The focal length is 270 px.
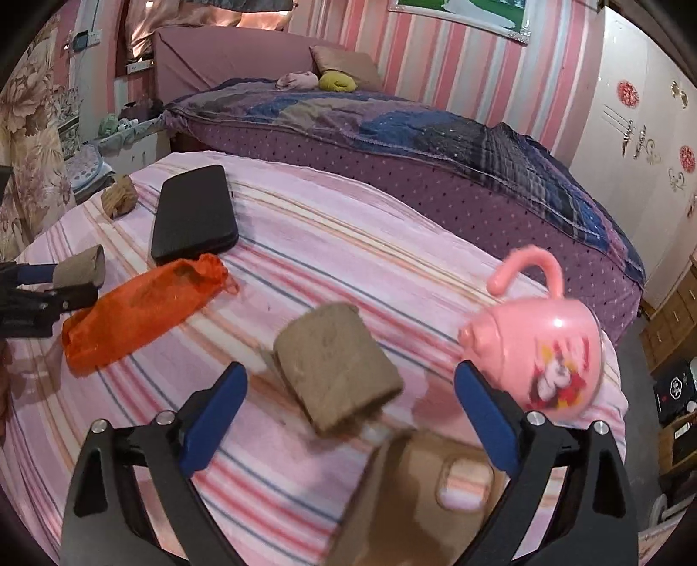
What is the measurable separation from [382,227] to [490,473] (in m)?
0.206

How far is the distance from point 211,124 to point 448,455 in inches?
47.23

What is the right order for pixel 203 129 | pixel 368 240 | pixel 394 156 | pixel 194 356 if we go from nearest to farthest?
1. pixel 194 356
2. pixel 368 240
3. pixel 394 156
4. pixel 203 129

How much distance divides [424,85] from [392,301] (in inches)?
105.01

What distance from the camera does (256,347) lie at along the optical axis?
15.0 centimetres

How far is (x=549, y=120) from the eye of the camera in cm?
152.4

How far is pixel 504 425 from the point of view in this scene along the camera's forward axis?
0.065 m

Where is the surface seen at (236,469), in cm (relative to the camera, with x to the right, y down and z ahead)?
(-5.5, 8.9, 10.0)

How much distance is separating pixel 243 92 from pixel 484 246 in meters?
1.329

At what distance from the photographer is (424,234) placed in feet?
0.768

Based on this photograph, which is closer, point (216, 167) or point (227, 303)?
point (227, 303)

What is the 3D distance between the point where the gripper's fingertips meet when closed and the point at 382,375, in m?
0.021

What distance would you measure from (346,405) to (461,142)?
0.784 metres

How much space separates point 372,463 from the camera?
0.368 feet

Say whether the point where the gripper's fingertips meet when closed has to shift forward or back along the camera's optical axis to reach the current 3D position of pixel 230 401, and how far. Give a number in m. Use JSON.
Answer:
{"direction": "back", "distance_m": 0.041}

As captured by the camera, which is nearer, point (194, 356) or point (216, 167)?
point (194, 356)

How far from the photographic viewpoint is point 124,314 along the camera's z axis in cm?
14.0

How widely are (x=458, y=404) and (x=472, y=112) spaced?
2619mm

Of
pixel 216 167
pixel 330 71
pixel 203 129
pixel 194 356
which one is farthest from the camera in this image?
pixel 330 71

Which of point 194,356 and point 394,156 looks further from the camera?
point 394,156

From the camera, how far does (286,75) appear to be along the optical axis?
123.1cm

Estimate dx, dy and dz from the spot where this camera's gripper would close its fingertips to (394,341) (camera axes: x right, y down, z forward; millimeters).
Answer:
(27, -1, 35)

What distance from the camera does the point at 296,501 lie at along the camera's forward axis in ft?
0.307

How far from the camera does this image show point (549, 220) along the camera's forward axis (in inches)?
19.72

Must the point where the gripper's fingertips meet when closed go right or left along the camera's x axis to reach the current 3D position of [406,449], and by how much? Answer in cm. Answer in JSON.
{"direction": "right", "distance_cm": 2.8}

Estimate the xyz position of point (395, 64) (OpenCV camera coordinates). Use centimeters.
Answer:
(44.5, -214.1, 191.7)

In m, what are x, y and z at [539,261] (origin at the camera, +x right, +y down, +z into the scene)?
(0.112, -0.014, 0.129)
